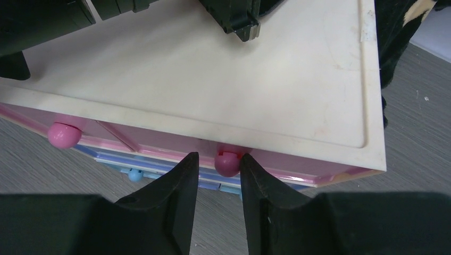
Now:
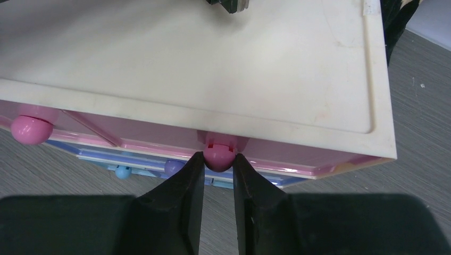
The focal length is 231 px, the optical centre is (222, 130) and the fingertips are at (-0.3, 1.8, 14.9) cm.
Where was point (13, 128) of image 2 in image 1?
[49, 133]
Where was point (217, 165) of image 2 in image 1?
[226, 171]
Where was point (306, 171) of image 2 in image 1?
[308, 179]
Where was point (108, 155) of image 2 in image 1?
[123, 159]
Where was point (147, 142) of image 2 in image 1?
[162, 148]
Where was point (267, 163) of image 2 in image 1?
[273, 171]
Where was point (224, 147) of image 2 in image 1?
[232, 155]
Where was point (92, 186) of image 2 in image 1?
[105, 187]
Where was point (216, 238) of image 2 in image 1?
[222, 241]
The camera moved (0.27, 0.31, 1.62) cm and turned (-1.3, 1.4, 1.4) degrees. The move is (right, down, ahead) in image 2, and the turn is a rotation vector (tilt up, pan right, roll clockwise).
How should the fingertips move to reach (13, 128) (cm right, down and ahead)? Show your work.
Match in image 1: (49, 133)
Lens distortion: small
Corrected for the turn = (49, 133) rotated by (1.3, -1.4, -1.4) degrees = (40, 132)
Disparity in x = 40 − 13 = 27 px
Pixels from centre = 40 − 222 = -182 px
Depth = (focal length × move right − pixels from centre × move ahead) ÷ disparity = (231 × 0.27 − (-182) × 1.62) ÷ 27 = (62.37 − (-294.84)) ÷ 27 = 357.21 ÷ 27 = 13.2 cm
Right of the camera ≈ -12.2 cm
Down from the camera ≈ -0.1 cm
Offset = (right, down, depth) − fingertips = (-12.2, -0.1, 13.2) − (-0.3, 1.8, 14.9) = (-11.9, -1.9, -1.7) cm
Between the fingers? no
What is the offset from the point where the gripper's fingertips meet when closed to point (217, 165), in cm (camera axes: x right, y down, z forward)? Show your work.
Match in image 1: (226, 171)
Lens distortion: small
Corrected for the turn = (226, 171) rotated by (1.3, -1.4, -1.4) degrees = (221, 166)
Disparity in x = 221 − 217 = 4 px, too small to triangulate
Estimated depth ≈ 13.3 cm
Right of the camera = (x − centre x) × depth ÷ focal length = (217 − 222) × 13.3 ÷ 231 = -0.3 cm
Down from the camera = (y − centre y) × depth ÷ focal length = (165 − 130) × 13.3 ÷ 231 = 2.0 cm
Offset = (right, down, depth) − fingertips = (-0.3, 2.0, 13.3) − (-0.3, 1.8, 14.9) = (0.0, 0.2, -1.6) cm
Between the fingers? maybe
